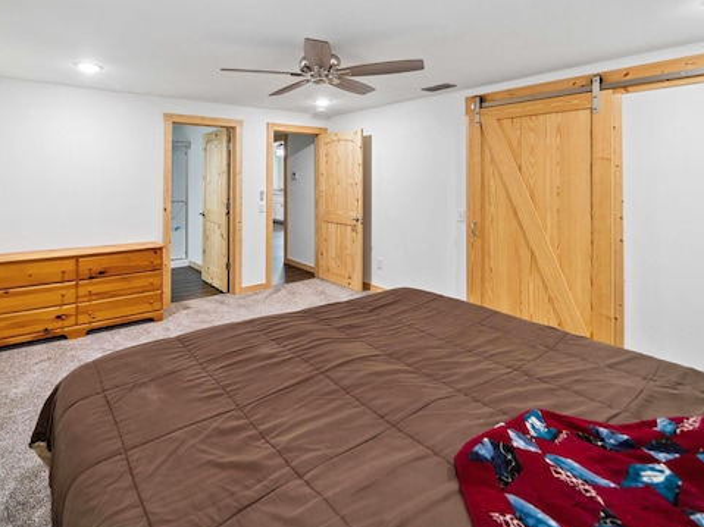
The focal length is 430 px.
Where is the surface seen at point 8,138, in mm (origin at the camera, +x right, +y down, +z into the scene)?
(-3137, -1139, 3820)

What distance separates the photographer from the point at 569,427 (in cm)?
119

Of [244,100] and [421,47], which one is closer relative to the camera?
[421,47]

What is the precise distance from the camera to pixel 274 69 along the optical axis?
11.7ft

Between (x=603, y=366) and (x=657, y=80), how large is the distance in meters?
2.57

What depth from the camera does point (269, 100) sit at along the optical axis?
4.90m

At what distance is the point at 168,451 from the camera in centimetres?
112

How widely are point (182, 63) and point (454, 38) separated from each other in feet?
6.91

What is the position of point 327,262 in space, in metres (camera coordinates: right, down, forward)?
(-0.37, -0.02, 6.18)

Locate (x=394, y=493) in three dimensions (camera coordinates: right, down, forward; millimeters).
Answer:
(94, 516, 972)

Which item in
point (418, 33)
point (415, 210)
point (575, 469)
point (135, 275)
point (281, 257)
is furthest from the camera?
point (281, 257)

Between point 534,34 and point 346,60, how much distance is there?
1.32 meters

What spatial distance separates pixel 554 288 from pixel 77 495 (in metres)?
3.76

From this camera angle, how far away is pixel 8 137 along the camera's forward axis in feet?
12.5

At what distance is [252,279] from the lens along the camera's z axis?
562cm

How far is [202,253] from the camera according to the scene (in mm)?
6595

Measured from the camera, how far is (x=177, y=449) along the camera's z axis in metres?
1.13

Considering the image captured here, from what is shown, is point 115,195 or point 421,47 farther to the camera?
point 115,195

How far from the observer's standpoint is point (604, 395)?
1456 mm

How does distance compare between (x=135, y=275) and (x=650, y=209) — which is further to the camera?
(x=135, y=275)

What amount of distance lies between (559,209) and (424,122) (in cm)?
181

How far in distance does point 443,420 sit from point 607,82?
332cm

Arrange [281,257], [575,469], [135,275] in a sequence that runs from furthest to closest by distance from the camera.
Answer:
[281,257] > [135,275] > [575,469]
